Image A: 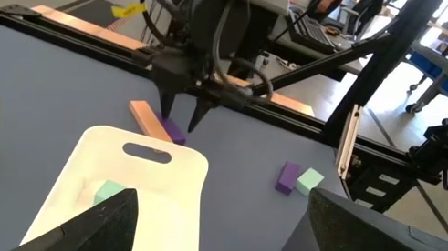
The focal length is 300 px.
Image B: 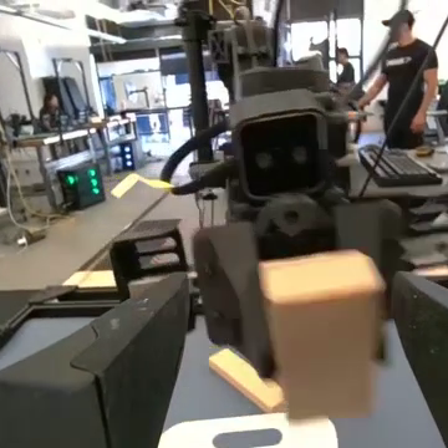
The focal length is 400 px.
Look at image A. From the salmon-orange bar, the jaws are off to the right as seen in the photo.
